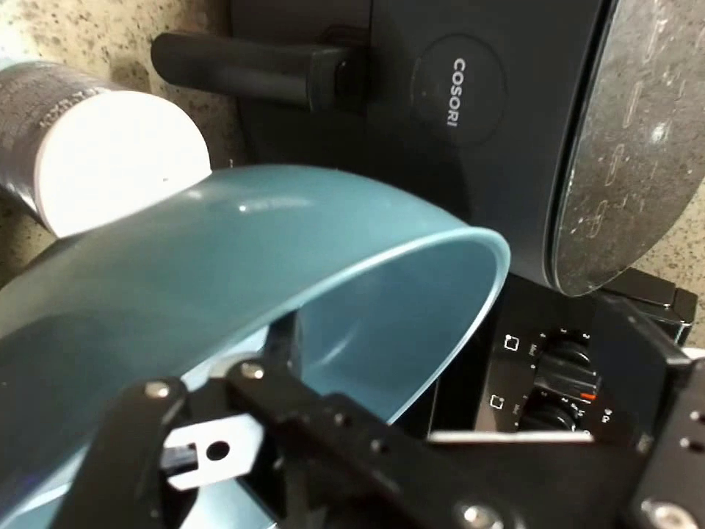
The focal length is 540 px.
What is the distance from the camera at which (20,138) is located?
9.38 inches

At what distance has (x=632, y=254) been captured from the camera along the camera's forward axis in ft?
1.260

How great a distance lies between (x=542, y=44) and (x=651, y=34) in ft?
0.183

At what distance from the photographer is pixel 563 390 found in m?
0.452

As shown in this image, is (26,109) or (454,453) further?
(26,109)

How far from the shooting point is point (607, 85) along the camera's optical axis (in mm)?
250

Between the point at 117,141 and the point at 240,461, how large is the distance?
7.23 inches

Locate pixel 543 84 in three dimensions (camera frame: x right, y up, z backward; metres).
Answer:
(0.090, 0.086, -0.256)

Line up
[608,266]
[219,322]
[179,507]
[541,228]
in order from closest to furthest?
[179,507]
[219,322]
[541,228]
[608,266]

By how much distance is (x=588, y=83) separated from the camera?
0.243 m

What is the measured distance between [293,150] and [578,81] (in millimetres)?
217

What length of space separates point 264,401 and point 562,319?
41.2cm

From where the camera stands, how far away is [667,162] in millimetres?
352

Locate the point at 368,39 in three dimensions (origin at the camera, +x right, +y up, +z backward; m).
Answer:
(0.009, 0.131, -0.314)

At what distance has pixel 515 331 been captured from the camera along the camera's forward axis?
0.492 meters

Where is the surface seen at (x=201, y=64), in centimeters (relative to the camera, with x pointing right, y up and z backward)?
(-9.3, 12.4, -33.2)

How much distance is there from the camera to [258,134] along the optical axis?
42.8 cm

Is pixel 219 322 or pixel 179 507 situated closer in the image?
pixel 179 507

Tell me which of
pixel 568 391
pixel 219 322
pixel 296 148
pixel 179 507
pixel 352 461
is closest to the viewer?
pixel 352 461

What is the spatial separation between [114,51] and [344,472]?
36.9 centimetres

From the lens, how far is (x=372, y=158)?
35.1 centimetres

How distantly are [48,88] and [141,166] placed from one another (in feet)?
0.173

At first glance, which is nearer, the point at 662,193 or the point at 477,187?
the point at 477,187
